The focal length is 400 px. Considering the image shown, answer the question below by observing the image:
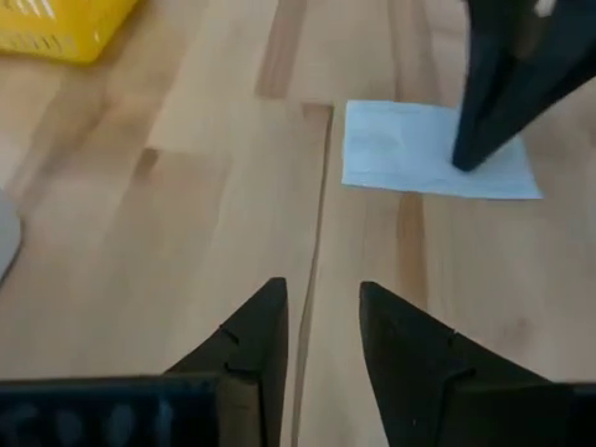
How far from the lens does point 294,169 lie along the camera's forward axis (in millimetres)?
185

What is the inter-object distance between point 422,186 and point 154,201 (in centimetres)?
11.9

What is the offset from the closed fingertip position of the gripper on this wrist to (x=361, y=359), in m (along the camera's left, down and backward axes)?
(-0.014, 0.027, -0.030)

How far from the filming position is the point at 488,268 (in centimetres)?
16.1

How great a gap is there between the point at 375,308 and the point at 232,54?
0.629ft

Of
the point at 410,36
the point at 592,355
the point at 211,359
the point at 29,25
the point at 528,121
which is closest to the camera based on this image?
the point at 211,359

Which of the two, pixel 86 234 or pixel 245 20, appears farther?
pixel 245 20

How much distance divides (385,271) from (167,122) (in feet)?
0.418

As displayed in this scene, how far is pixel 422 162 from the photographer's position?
0.628ft

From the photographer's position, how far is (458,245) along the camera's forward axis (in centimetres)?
16.7

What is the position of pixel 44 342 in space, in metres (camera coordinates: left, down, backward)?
(0.089, 0.041, -0.137)

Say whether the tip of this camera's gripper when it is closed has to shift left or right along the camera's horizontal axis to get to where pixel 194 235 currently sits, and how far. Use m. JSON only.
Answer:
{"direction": "left", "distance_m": 0.051}

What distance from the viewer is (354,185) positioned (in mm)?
182

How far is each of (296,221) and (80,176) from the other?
0.099m

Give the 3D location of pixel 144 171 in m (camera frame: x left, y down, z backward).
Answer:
(0.070, -0.023, -0.181)

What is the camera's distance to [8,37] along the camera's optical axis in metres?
0.209

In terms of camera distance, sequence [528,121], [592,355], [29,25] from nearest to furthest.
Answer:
[592,355], [528,121], [29,25]

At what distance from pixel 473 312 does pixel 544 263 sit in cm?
4.0

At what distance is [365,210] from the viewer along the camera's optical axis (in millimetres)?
174

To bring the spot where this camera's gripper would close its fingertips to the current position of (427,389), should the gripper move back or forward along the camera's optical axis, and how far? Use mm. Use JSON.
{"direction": "back", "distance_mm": 44}

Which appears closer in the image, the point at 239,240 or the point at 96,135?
the point at 239,240

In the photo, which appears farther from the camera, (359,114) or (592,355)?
(359,114)

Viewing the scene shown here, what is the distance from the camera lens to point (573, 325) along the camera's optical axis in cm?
14.9

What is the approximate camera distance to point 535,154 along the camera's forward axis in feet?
0.646

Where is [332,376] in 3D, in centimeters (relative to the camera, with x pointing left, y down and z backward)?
(-1.1, 5.2, -13.6)

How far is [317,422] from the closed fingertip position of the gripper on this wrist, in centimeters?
4.7
